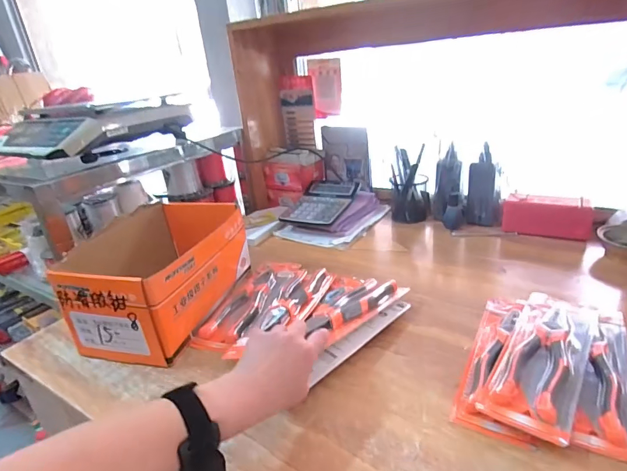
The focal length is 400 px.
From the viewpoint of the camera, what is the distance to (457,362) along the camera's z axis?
20.05 inches

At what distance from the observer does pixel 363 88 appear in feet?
3.368

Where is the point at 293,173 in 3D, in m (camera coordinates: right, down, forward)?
(-0.049, -0.157, 1.019)

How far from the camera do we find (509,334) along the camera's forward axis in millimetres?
520

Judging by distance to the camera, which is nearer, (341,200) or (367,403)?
(367,403)

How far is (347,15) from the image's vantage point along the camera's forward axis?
94.8 centimetres

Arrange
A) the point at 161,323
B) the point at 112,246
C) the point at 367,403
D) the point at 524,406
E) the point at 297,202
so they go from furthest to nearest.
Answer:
the point at 297,202 > the point at 112,246 > the point at 161,323 > the point at 367,403 > the point at 524,406

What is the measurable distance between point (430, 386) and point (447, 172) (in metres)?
0.517

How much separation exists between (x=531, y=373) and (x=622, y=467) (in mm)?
108

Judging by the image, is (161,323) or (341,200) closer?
(161,323)

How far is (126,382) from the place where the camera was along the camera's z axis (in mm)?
537

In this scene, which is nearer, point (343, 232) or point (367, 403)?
point (367, 403)

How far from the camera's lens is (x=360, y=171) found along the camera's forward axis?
1.040 meters

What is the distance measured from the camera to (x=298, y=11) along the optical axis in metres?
0.892

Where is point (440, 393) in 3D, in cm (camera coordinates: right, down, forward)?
(14.7, 18.4, 46.7)

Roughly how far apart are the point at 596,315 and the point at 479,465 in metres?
0.309

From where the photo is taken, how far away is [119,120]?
81.1 cm

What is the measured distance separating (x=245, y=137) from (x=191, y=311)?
22.06 inches

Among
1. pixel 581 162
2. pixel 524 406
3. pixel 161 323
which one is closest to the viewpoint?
pixel 524 406

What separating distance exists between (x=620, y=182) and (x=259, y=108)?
801 millimetres

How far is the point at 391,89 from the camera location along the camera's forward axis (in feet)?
3.346

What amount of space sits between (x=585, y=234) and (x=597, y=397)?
0.447m

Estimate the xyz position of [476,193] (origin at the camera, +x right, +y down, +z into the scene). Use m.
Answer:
(0.351, -0.089, 0.863)
